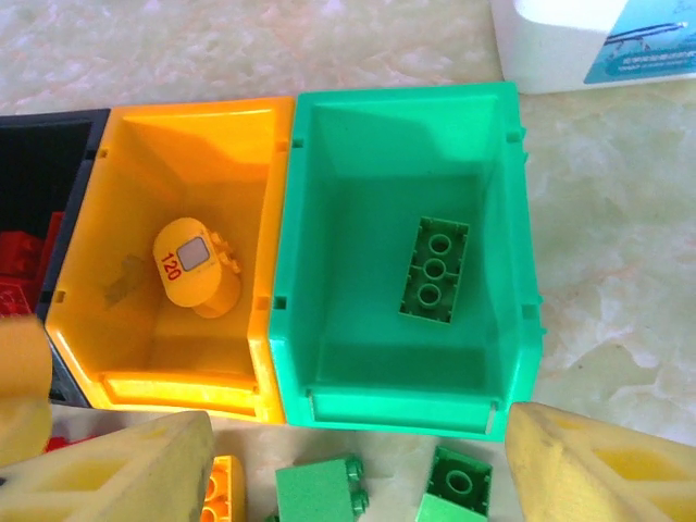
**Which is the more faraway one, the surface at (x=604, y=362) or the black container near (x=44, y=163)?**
The black container near (x=44, y=163).

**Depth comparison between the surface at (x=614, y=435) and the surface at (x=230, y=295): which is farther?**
The surface at (x=230, y=295).

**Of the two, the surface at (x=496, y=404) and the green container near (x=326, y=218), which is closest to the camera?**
The surface at (x=496, y=404).

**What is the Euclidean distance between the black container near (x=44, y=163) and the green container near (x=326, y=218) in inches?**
About 9 in.

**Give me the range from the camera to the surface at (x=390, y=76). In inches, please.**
About 13 in.

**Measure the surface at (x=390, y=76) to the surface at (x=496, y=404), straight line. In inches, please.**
About 10 in.

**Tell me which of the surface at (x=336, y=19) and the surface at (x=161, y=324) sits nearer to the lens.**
The surface at (x=161, y=324).

